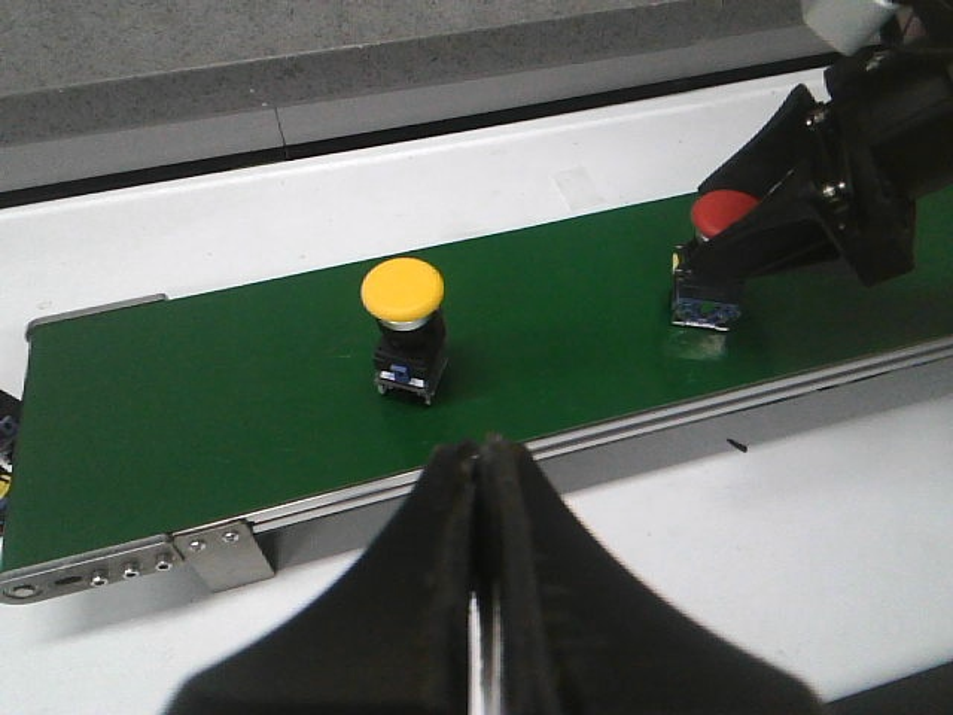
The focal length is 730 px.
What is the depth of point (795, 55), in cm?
68.6
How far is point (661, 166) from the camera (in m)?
0.61
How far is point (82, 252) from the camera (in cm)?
55.0
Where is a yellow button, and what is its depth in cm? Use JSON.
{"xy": [402, 289], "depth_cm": 32.2}
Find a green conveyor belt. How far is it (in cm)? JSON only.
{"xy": [197, 410], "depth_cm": 38.3}
